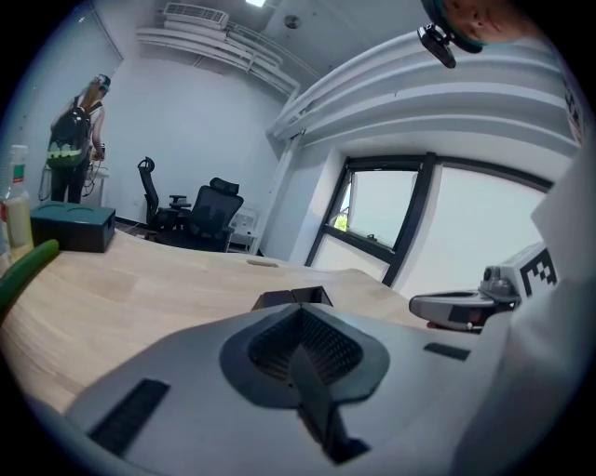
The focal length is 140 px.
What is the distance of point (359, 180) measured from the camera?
1.476m

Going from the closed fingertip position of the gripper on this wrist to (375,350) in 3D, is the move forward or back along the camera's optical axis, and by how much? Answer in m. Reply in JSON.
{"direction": "back", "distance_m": 0.058}

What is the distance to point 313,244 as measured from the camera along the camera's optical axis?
1.608 meters

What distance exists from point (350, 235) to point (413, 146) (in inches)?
36.53

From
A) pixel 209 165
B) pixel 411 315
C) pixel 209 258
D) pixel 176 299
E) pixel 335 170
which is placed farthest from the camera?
pixel 209 165

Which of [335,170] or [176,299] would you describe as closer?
[176,299]

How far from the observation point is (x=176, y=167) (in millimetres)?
1417

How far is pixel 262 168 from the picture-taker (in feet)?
6.664

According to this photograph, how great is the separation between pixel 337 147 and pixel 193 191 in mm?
1927

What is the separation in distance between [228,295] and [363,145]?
1.480m

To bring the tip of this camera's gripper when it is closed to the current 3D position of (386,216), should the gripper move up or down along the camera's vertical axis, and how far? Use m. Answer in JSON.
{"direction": "up", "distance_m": 0.247}

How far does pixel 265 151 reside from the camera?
1.961 metres

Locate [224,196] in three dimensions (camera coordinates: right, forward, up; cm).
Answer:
(-79.3, 139.2, 42.8)

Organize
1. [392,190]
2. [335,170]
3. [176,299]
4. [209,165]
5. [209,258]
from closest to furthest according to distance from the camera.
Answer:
[176,299] → [209,258] → [392,190] → [335,170] → [209,165]

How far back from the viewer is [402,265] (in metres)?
0.846

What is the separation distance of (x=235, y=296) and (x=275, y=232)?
67.40 inches

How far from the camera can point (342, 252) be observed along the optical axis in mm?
1361

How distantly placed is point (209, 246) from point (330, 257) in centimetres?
117.4

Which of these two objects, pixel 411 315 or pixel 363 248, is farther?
pixel 363 248

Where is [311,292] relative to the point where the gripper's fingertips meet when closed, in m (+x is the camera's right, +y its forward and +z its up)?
(0.013, 0.102, -0.036)

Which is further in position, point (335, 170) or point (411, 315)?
point (335, 170)

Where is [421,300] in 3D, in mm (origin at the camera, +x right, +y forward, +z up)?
(154, 134, -82)

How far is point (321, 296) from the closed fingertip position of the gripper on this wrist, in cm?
11.7

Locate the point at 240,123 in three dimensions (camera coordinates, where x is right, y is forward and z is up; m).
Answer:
(-0.834, 1.631, 1.643)

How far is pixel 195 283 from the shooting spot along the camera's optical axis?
24.8 cm

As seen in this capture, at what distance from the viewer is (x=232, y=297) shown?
0.261 meters

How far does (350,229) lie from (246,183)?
1.626m
